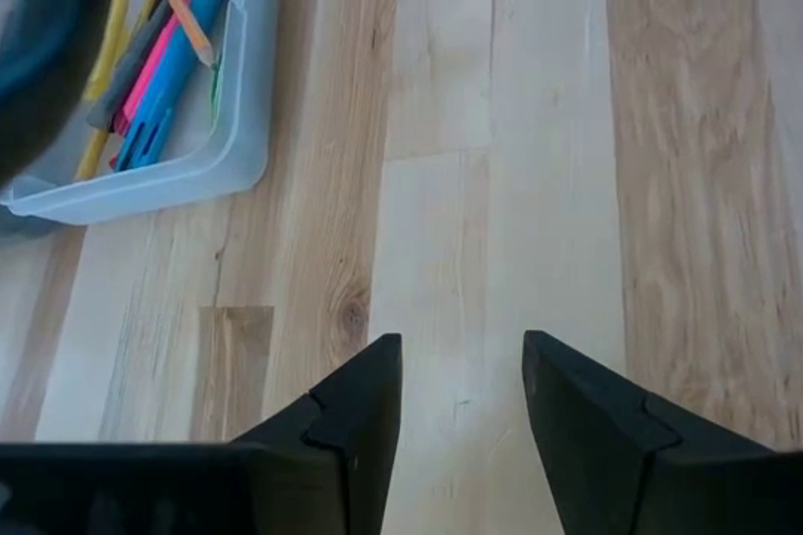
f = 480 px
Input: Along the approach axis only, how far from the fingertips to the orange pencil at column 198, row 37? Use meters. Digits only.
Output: 0.158
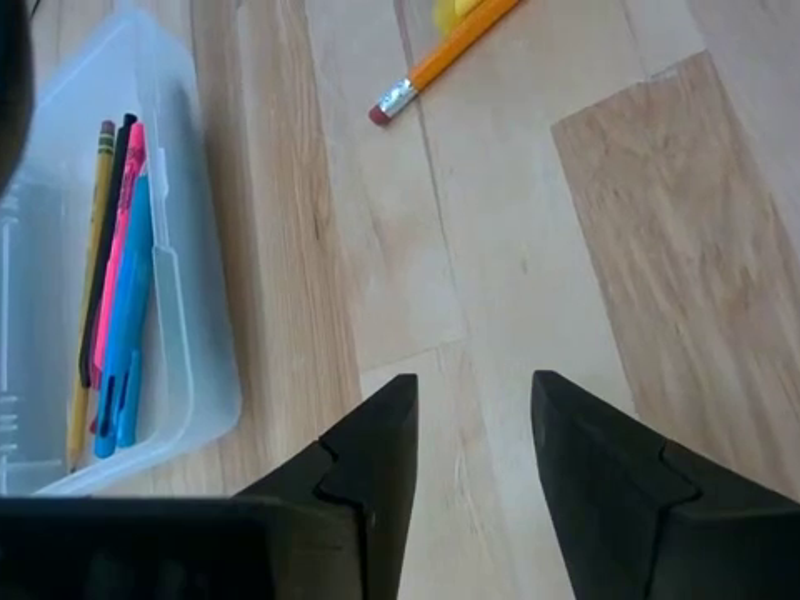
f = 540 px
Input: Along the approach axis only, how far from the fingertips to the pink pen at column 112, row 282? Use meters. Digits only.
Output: 0.151
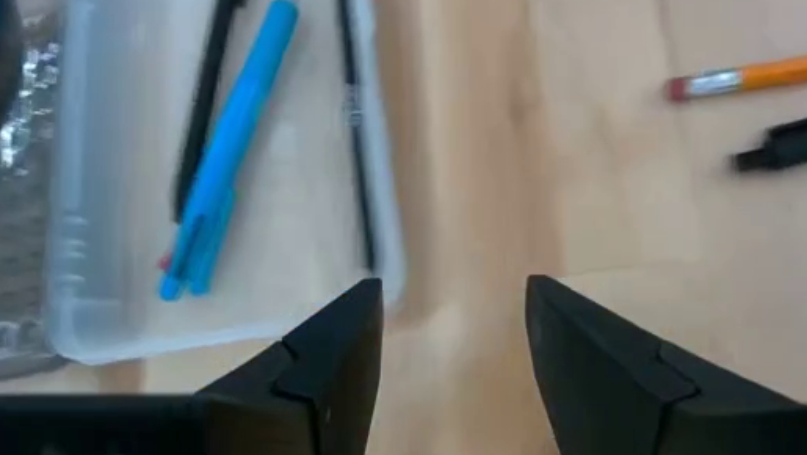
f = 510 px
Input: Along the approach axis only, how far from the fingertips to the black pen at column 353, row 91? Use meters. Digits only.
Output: 0.120
